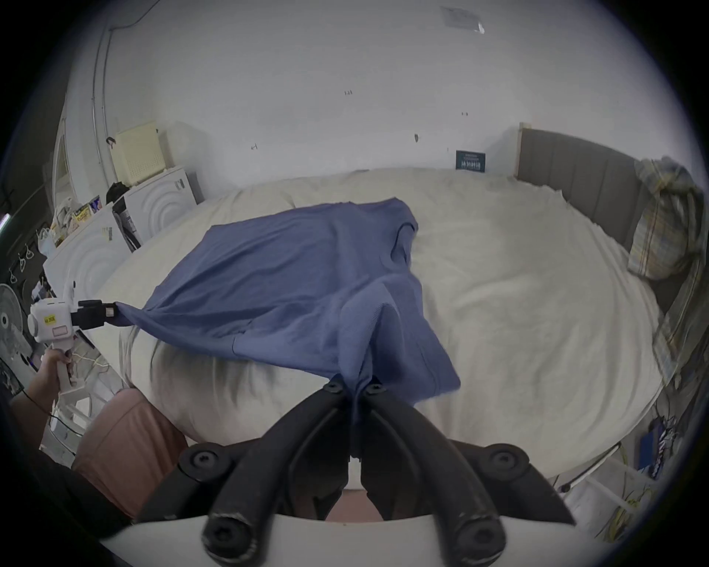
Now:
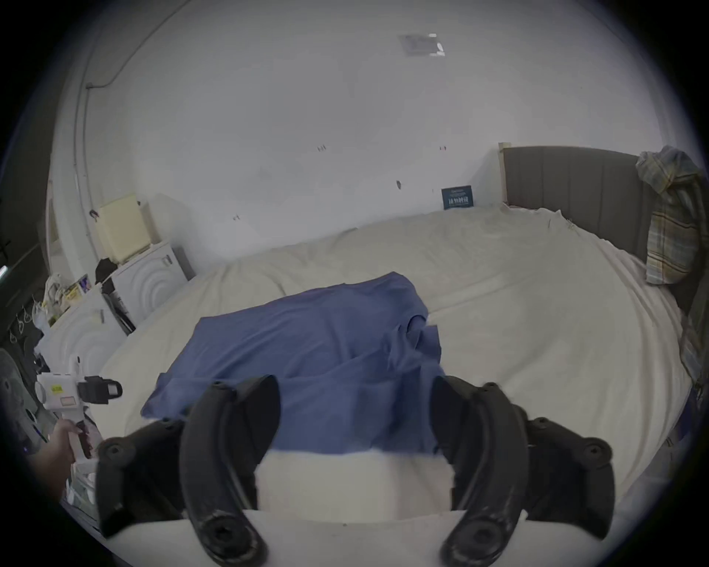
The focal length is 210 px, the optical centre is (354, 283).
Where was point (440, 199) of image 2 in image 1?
[453, 159]
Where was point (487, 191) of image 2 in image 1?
[501, 163]
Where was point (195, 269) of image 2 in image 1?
[205, 195]
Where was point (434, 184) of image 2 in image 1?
[450, 145]
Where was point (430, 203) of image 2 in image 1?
[443, 161]
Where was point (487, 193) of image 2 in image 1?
[500, 165]
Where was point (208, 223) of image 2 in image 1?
[225, 151]
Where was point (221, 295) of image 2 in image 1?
[233, 210]
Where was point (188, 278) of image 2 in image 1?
[198, 202]
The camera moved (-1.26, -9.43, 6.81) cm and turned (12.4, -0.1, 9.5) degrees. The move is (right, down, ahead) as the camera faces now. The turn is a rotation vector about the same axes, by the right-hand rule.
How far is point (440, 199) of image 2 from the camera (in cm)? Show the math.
Same point in image 1: (453, 159)
Lens distortion: too large to triangulate
Depth: about 100.3 cm
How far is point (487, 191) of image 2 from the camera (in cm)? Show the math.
Same point in image 1: (501, 163)
Lens distortion: too large to triangulate
Depth: about 94.0 cm
